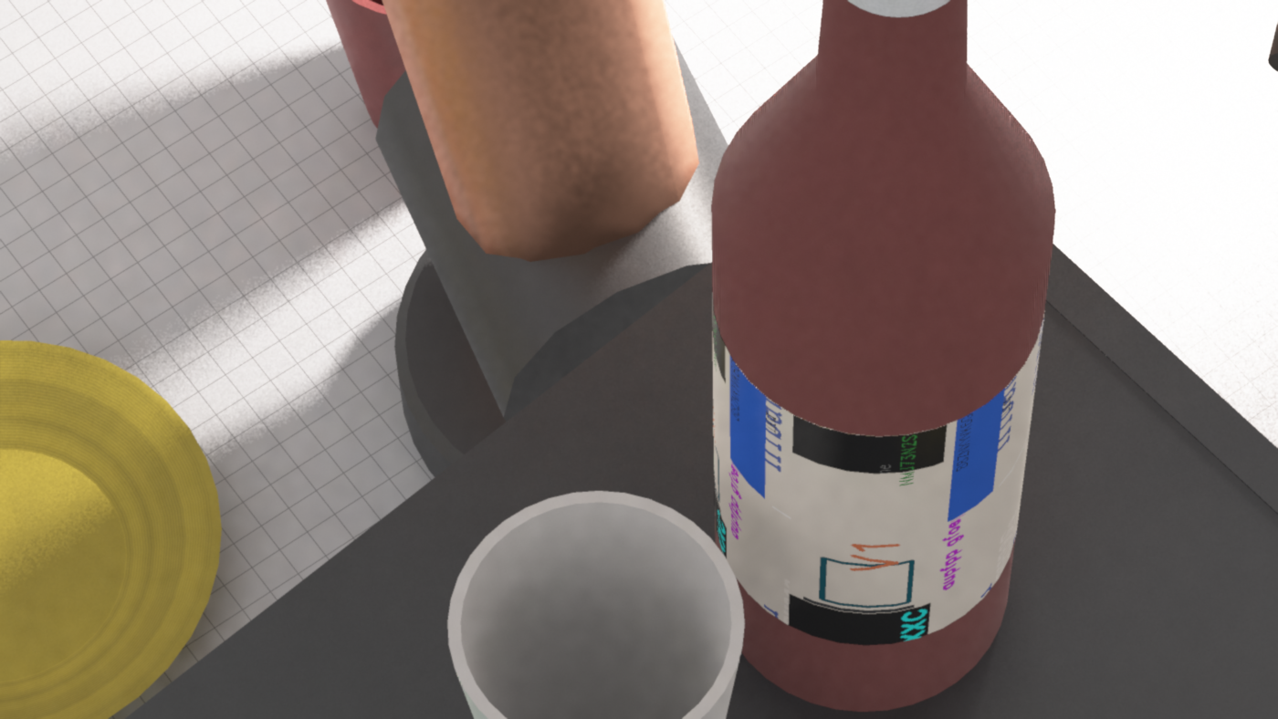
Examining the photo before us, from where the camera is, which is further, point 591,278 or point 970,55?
point 970,55

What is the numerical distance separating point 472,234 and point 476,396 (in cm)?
10.7

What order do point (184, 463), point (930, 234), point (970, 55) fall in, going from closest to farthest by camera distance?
1. point (930, 234)
2. point (184, 463)
3. point (970, 55)

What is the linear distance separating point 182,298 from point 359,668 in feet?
1.421

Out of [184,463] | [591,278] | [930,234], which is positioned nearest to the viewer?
[930,234]

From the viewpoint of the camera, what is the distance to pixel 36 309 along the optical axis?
1486mm

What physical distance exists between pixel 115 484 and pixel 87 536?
0.070ft

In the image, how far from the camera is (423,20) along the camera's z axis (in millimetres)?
1196

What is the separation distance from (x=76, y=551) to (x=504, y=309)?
0.205m

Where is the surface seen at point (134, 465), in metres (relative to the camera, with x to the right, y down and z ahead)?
(-0.174, 0.037, 1.442)

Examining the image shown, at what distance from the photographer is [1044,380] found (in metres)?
1.112

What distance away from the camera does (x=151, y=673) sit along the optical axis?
1.393 m

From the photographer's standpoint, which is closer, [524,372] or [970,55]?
[524,372]

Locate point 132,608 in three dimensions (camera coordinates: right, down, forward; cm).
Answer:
(-17.2, 8.4, 141.9)

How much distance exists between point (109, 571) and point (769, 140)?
23.03 inches

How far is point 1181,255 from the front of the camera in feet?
4.878

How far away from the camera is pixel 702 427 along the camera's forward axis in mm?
1107

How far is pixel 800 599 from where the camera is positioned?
1019 millimetres

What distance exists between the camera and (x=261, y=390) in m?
1.468

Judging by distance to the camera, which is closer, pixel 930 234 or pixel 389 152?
pixel 930 234

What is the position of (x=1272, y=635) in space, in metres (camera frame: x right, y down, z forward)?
(0.163, 0.071, 1.074)

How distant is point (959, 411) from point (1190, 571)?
172 millimetres

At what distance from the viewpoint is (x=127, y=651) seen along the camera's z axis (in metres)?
1.406
